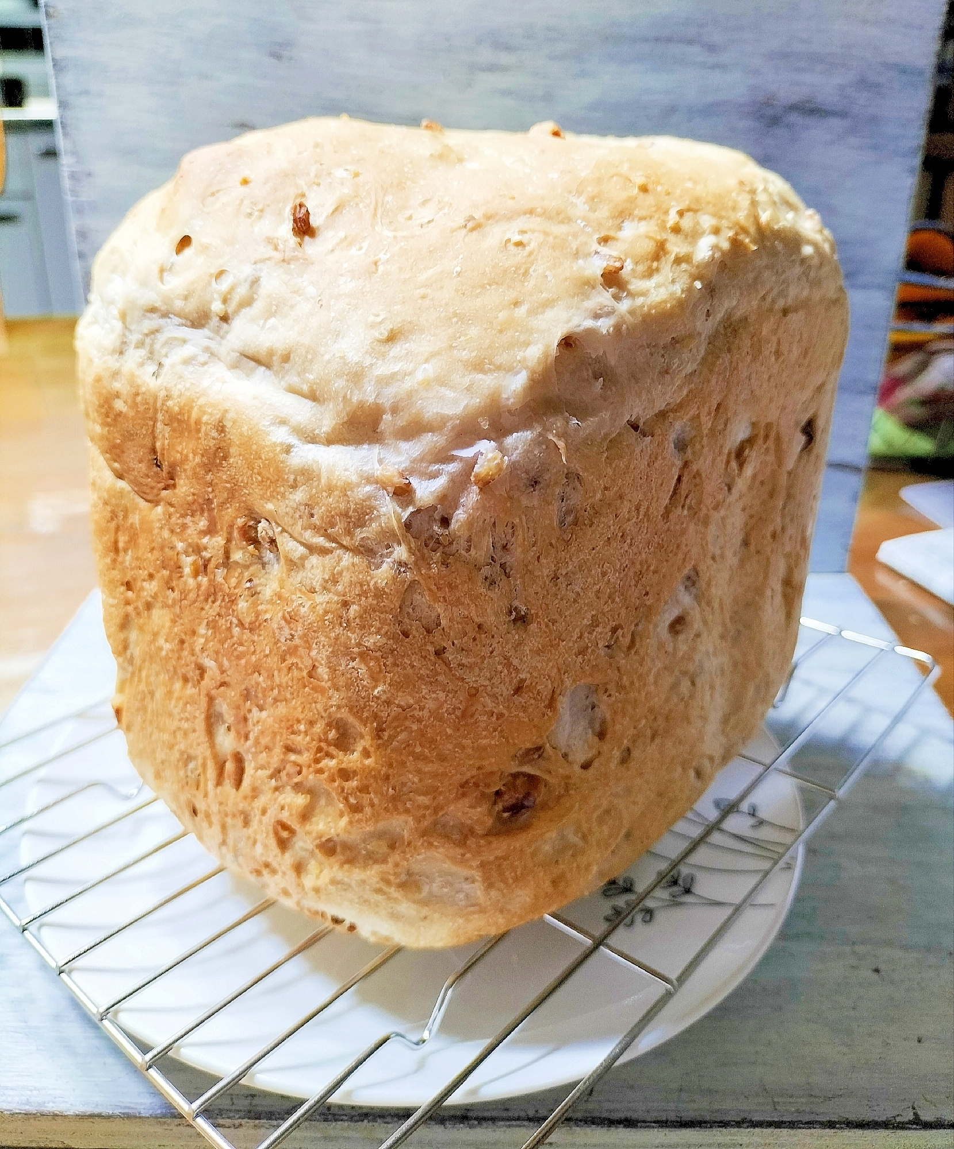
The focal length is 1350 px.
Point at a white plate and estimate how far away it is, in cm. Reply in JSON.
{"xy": [338, 954], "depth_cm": 32.7}
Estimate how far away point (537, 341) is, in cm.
26.6
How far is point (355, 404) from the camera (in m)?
0.27
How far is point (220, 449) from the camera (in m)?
0.29
